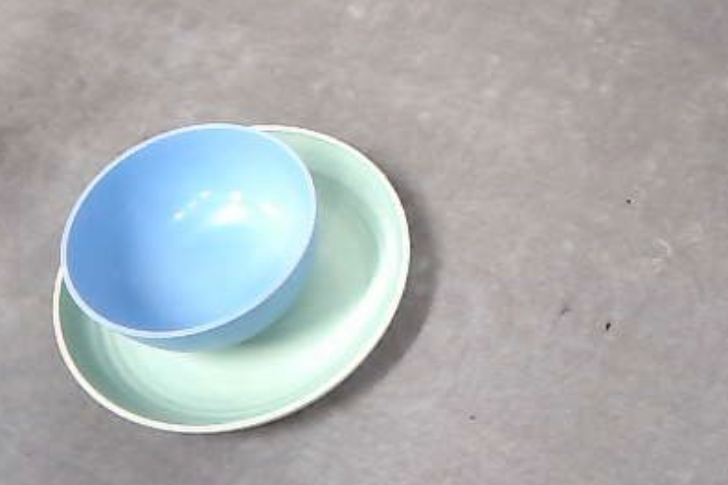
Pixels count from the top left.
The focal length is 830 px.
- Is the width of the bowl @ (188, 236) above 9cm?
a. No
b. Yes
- b
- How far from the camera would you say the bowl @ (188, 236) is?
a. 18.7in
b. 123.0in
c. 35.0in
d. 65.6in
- a
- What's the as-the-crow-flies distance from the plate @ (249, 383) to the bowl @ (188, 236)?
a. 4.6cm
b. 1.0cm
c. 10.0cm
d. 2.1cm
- c
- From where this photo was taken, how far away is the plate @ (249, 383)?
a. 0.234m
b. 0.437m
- b
